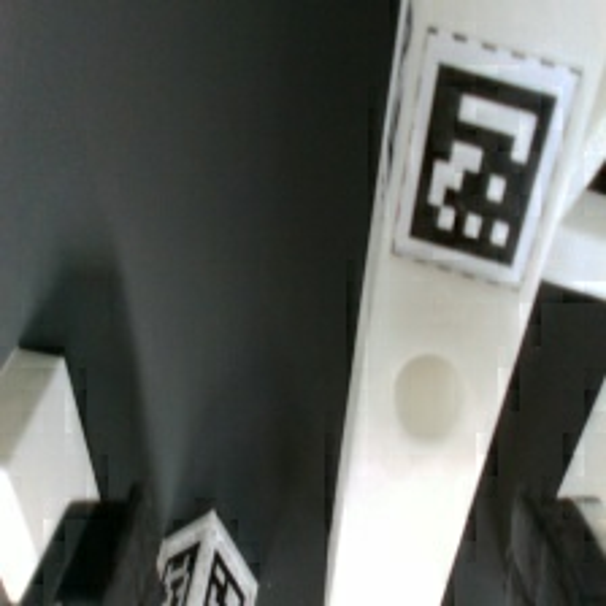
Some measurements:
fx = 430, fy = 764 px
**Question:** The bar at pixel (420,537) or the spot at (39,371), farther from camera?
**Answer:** the spot at (39,371)

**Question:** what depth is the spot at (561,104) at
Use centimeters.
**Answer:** 7.4 cm

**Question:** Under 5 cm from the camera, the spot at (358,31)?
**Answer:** no

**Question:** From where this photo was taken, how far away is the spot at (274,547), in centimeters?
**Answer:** 17.8 cm

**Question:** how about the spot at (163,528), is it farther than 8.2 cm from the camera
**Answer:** yes

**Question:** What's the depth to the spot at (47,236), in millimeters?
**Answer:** 142 mm

